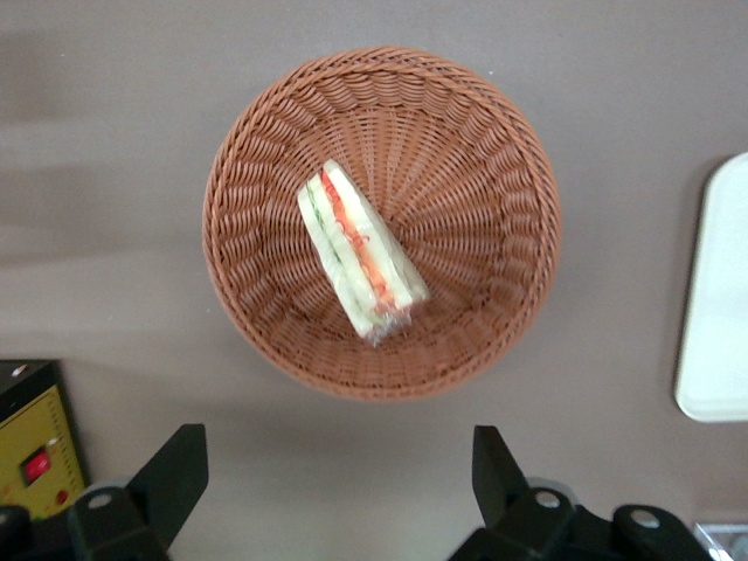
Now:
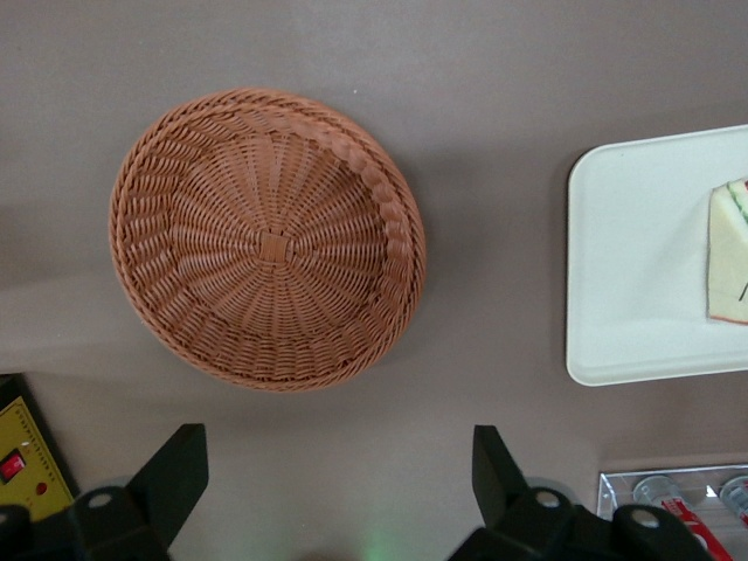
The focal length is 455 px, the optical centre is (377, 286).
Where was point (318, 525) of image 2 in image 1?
out of view
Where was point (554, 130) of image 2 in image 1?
[697, 132]
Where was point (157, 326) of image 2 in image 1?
[237, 311]
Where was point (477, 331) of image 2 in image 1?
[581, 349]
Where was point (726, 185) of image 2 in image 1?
out of view
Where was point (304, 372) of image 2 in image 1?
[394, 379]
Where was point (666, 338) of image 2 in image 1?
out of view
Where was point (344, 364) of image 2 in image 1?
[443, 372]
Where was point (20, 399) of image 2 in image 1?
[54, 388]
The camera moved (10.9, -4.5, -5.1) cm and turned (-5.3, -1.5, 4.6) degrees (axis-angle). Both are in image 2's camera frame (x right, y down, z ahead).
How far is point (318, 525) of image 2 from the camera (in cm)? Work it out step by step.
Match in image 1: out of view, so can't triangulate
Estimated depth ≈ 63.0 cm
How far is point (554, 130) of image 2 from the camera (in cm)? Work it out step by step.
Match in image 1: (697, 132)
Lens distortion: small
With the camera's turn undone = (697, 132) rotated by (5.3, 1.5, -4.6) degrees = (712, 52)
Shift in x = 712 - 554 = 158 px
Pixels from centre = 712 - 377 = 335 px
Depth = (focal length * move right - pixels from centre * move ahead) / shift = (455 * 10.9 - 335 * (-5.1)) / 158 = (4959.5 - (-1708.5)) / 158 = 6668 / 158 = 42.2 cm
